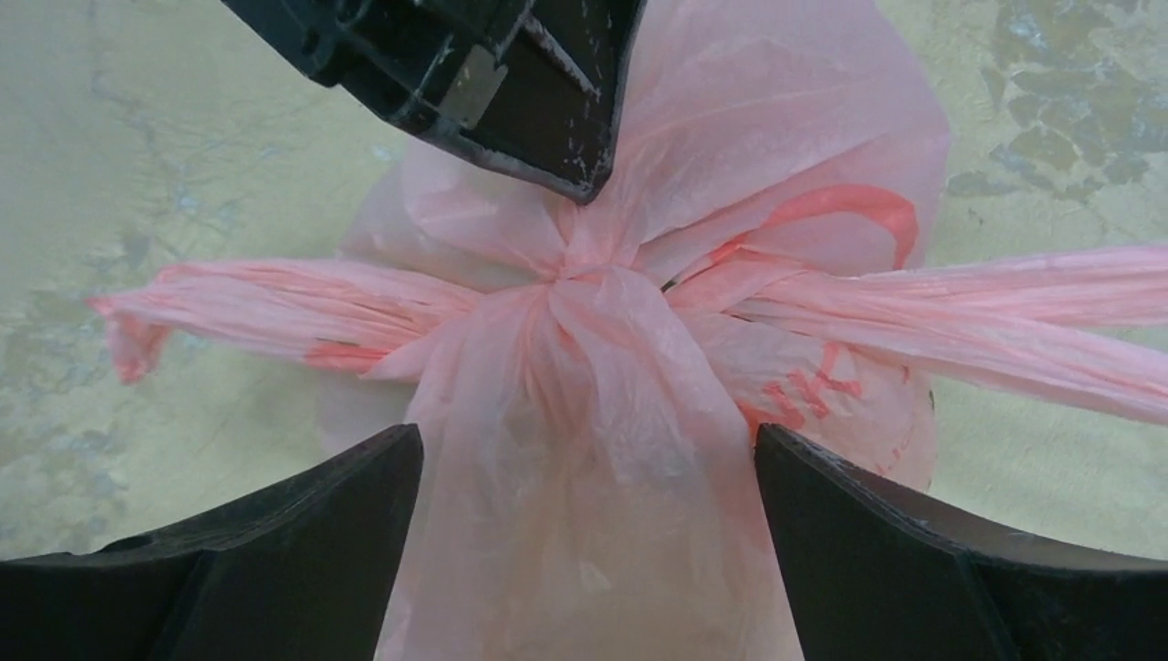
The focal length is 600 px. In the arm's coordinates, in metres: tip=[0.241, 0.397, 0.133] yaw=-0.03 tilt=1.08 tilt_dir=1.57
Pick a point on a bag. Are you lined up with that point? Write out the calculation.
Bag: pixel (614, 329)
Spot straight below the gripper: (587, 444)
Offset right in the picture ~ 0.007 m
Offset up in the picture ~ 0.027 m
Picture right, in the arm's axes = (cos(yaw), sin(yaw)) = (cos(-0.03), sin(-0.03)) = (1.000, -0.030)
Picture up, in the arm's axes = (-sin(yaw), cos(yaw)) = (0.030, 1.000)
Move = offset right * picture right + offset up * picture up = 0.007 * (1.000, -0.030) + 0.027 * (0.030, 1.000) = (0.008, 0.027) m
Target = tip + move = (0.241, 0.397) + (0.008, 0.027) = (0.249, 0.424) m
Distance to move = sqrt(0.008**2 + 0.027**2) = 0.028 m
Lined up (within 0.02 m)? 0.028 >= 0.02, so no
